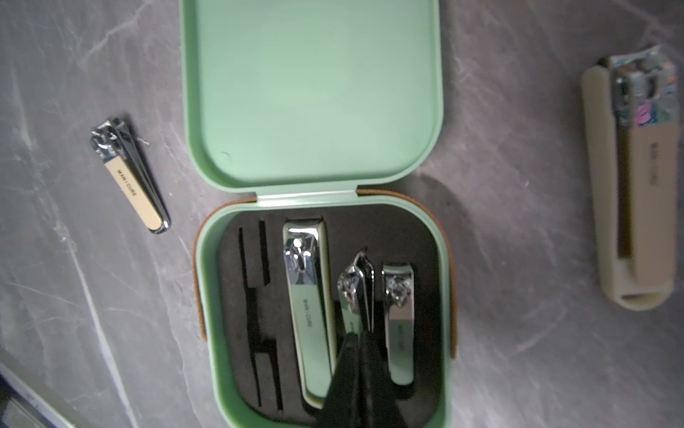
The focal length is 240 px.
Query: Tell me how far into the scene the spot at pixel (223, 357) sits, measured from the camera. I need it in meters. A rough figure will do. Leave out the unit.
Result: 0.12
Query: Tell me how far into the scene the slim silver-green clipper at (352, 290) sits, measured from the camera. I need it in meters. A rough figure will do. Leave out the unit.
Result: 0.10
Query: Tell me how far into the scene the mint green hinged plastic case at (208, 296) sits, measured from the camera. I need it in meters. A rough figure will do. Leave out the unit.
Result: 0.12
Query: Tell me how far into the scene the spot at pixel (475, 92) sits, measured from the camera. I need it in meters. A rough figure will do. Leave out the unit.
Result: 0.10
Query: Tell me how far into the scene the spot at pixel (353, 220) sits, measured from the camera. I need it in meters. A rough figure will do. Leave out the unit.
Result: 0.10
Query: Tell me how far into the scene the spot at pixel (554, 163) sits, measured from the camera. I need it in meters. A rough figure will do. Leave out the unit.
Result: 0.10
